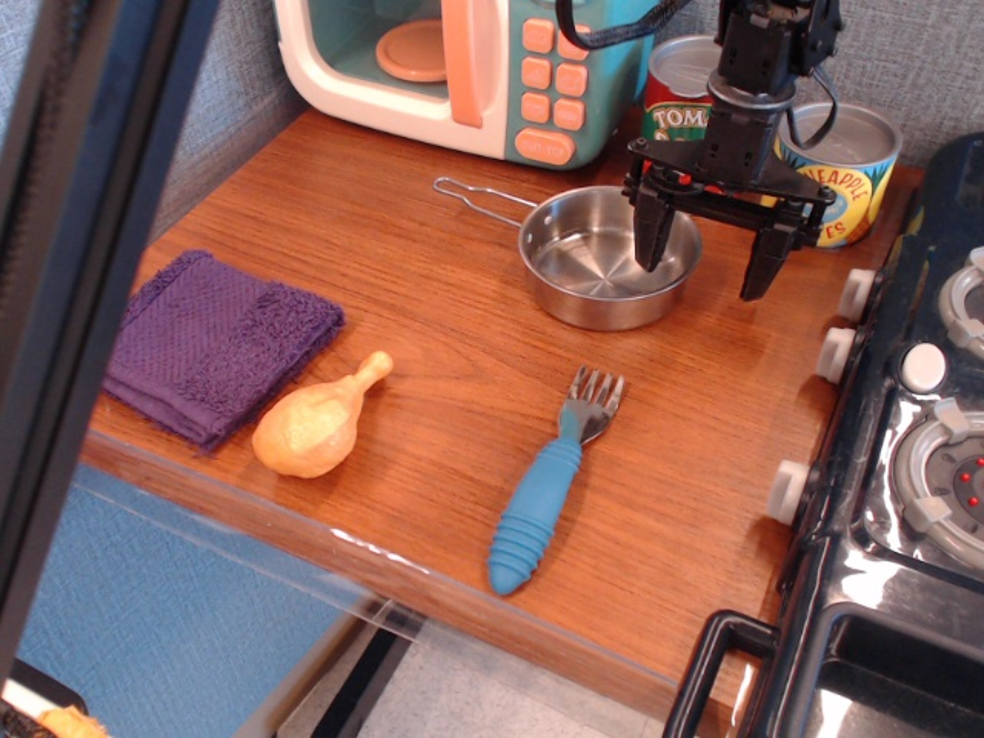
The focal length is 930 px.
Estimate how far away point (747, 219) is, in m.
0.47
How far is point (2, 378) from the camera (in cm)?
15.3
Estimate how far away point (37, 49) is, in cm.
14.9
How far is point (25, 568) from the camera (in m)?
0.17
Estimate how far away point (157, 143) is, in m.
0.16
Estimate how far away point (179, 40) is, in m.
0.15
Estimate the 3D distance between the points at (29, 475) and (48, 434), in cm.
0.8
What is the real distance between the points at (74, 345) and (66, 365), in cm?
0.4
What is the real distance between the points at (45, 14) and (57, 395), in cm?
6.3
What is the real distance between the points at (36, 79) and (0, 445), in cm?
6.1
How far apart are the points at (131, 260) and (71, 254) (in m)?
0.01
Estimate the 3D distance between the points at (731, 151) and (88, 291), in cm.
34.8
